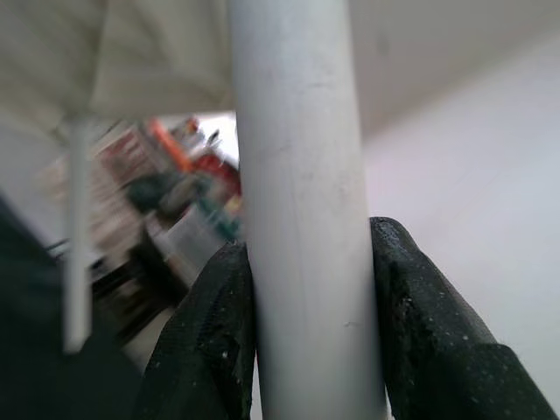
Operator: depth from camera for the spot at pixel x=333, y=225
Robot: 7.2 cm.
Operator: Taking 4 cm as the threshold, is the spot at pixel x=360, y=184 beyond it from the camera? Return a boolean.
Robot: True
Operator: What distance separates the spot at pixel x=269, y=329 from the spot at pixel x=383, y=332?
Robot: 2.4 cm.
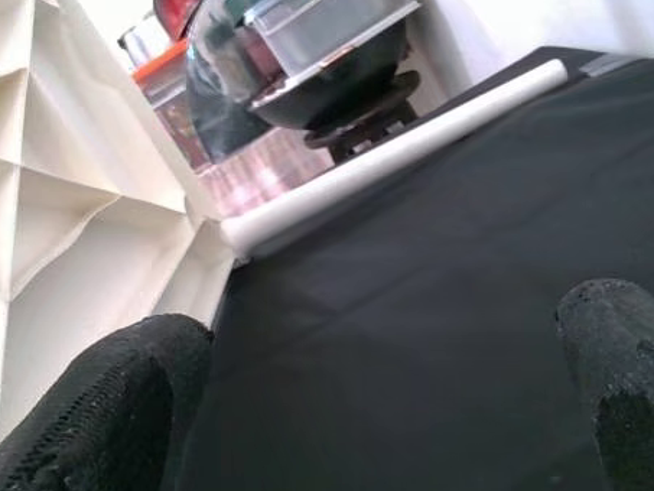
Operator: depth from camera for the spot at pixel x=325, y=335
Robot: 43.8 cm.
Operator: Taking 4 cm as the threshold, is the spot at pixel x=130, y=471 beyond it from the camera? Return a boolean.
Robot: True
Operator: What distance separates the spot at pixel x=130, y=471 from the spot at pixel x=266, y=41?
Robot: 115.6 cm.
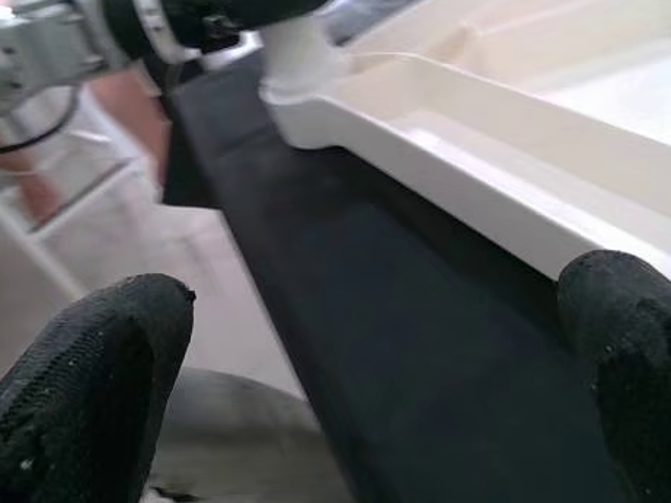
Operator: depth from camera for the spot at pixel x=338, y=454
Robot: 21.2 cm.
Operator: Taking 20 cm as the threshold, is the spot at pixel x=638, y=18 beyond it from the camera? Return a boolean.
Robot: True
Operator: What distance separates the spot at pixel x=447, y=44 from the spot at pixel x=520, y=178?
Robot: 14.0 cm.
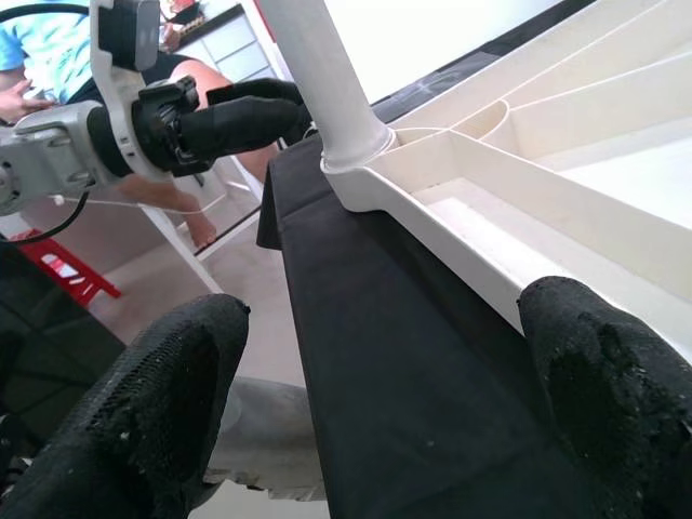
Operator: depth from camera for the spot at pixel x=334, y=296
Robot: 26.3 cm.
Operator: Taking 10 cm as the threshold, is the spot at pixel x=406, y=439 beyond it from the camera? Return a boolean.
Robot: True
Operator: What distance separates the spot at pixel x=342, y=144 from the spot at pixel x=406, y=439?
Robot: 22.3 cm.
